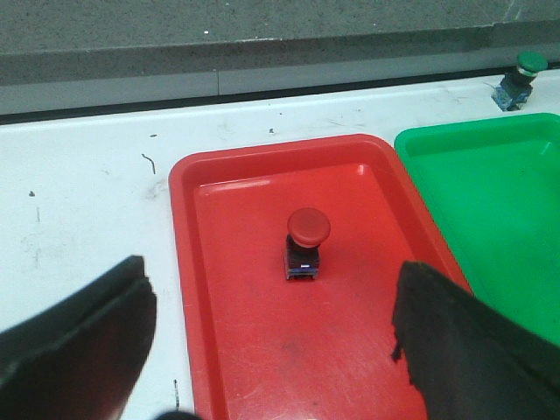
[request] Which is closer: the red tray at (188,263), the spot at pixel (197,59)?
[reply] red tray at (188,263)
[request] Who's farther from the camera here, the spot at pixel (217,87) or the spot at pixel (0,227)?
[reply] spot at pixel (217,87)
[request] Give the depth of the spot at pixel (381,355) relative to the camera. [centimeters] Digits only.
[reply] 38.2
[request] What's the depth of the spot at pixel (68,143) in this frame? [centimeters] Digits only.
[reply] 51.1
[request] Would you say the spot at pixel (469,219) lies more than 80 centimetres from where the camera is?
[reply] no
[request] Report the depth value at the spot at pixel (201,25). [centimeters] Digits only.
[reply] 51.5
